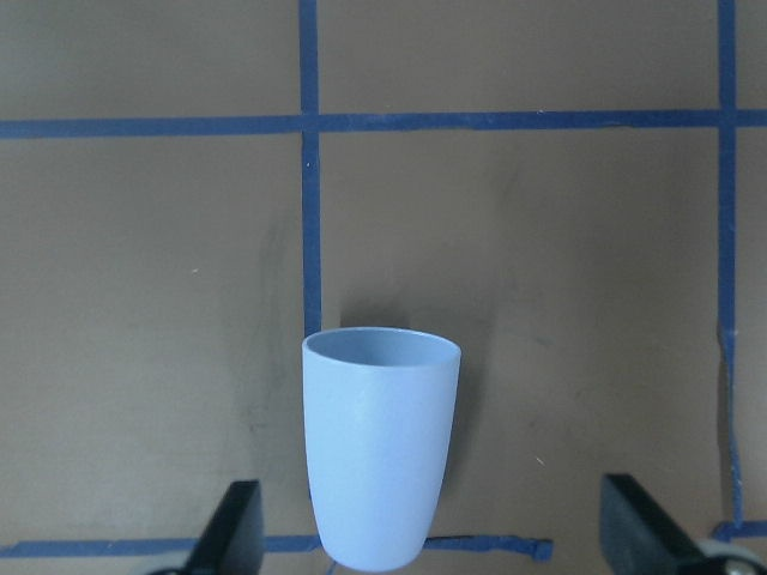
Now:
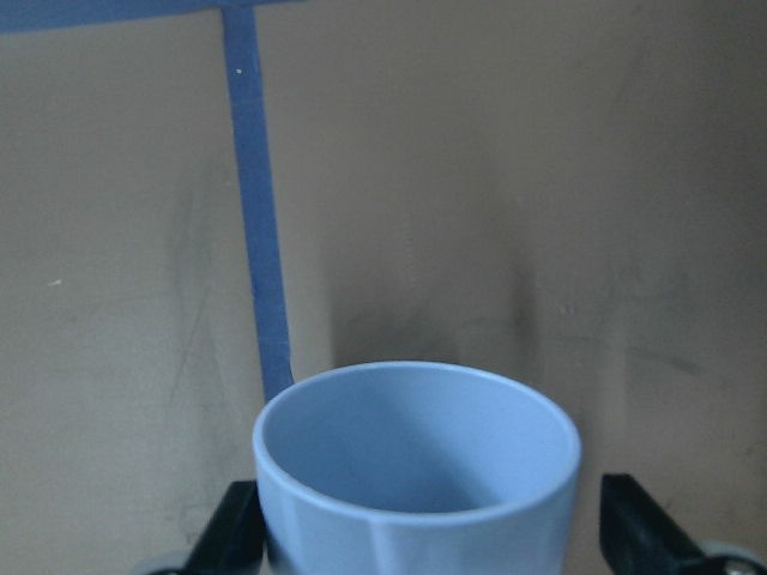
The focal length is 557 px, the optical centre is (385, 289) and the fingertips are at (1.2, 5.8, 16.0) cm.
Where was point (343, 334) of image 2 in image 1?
[350, 312]
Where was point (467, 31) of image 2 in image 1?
[430, 156]
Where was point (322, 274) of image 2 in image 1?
[343, 276]
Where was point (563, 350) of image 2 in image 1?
[471, 326]
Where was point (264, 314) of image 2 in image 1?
[309, 296]
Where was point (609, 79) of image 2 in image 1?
[501, 183]
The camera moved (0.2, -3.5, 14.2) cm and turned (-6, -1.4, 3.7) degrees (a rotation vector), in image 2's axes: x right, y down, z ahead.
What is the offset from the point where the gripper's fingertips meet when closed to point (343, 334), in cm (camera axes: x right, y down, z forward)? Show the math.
In image 1: (350, 312)
Lens distortion: small
Without the rotation = (350, 312) rotated by (6, 1.4, -3.7) degrees = (363, 255)
Parallax in y = 255 - 334 = -79 px
Pixels from centre = 255 - 289 = -34 px
Depth = (focal length * move down - pixels from centre * move ahead) / parallax = (557 * (-3.5) - (-34) * 14.2) / (-79) = (-1949.5 - (-482.8)) / (-79) = -1466.7 / (-79) = 18.6 cm
Right of the camera = (x - centre x) * depth / focal length = (343 - 385) * 18.6 / 557 = -1.4 cm
Down from the camera = (y - centre y) * depth / focal length = (334 - 289) * 18.6 / 557 = 1.5 cm
From the fingertips = (right, down, depth) - fingertips = (-1.4, 1.5, 18.6) - (1.2, 5.8, 16.0) = (-2.6, -4.3, 2.6) cm
Between the fingers? no
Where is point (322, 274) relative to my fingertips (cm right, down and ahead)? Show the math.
In image 1: (343, 276)
Lens distortion: small
Without the rotation = (343, 276) rotated by (6, 1.4, -3.7) degrees = (354, 220)
Parallax in y = 220 - 274 = -54 px
Pixels from centre = 220 - 289 = -69 px
Depth = (focal length * move down - pixels from centre * move ahead) / parallax = (557 * (-3.5) - (-69) * 14.2) / (-54) = (-1949.5 - (-979.8)) / (-54) = -969.7 / (-54) = 18.0 cm
Right of the camera = (x - centre x) * depth / focal length = (322 - 385) * 18.0 / 557 = -2.0 cm
Down from the camera = (y - centre y) * depth / focal length = (274 - 289) * 18.0 / 557 = -0.5 cm
From the fingertips = (right, down, depth) - fingertips = (-2.0, -0.5, 18.0) - (1.2, 5.8, 16.0) = (-3.2, -6.3, 2.0) cm
Between the fingers? no
